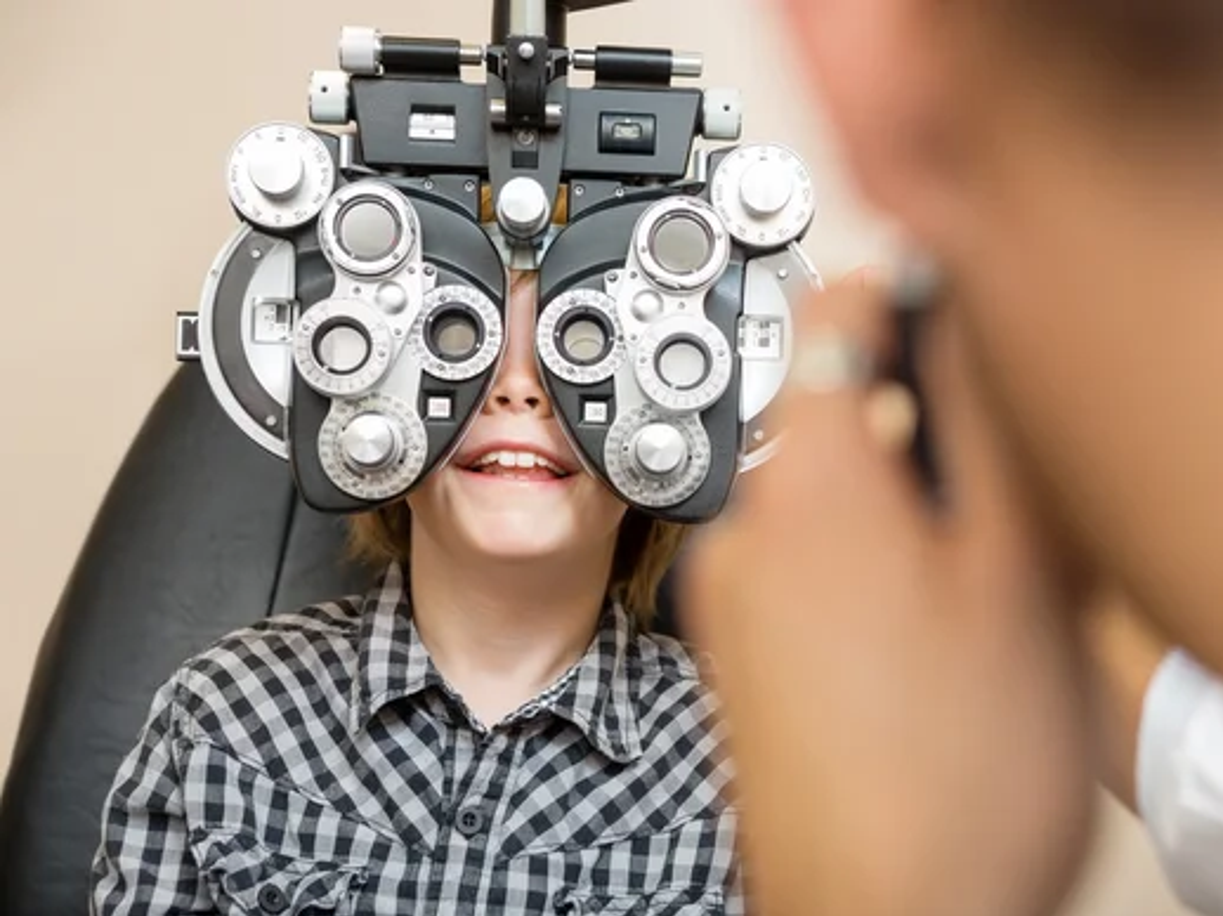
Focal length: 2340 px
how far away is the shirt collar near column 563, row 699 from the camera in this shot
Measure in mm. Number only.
1167
